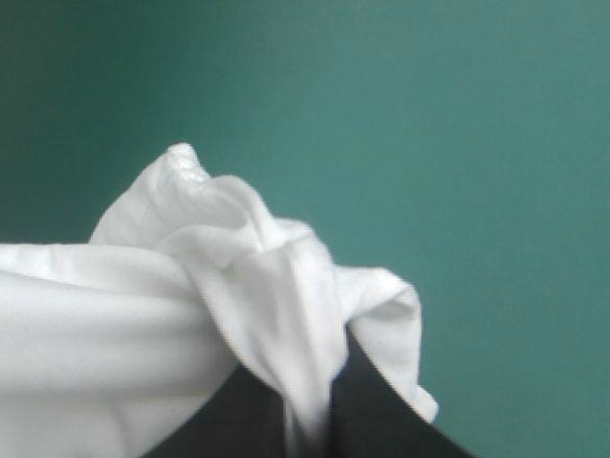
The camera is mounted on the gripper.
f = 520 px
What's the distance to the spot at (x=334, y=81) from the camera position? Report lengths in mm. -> 219 millimetres
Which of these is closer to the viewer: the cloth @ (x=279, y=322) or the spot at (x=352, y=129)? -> The cloth @ (x=279, y=322)
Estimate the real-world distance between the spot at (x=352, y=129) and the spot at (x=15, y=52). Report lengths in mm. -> 140 millimetres
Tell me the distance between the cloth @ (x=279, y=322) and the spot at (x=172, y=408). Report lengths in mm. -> 54 millimetres
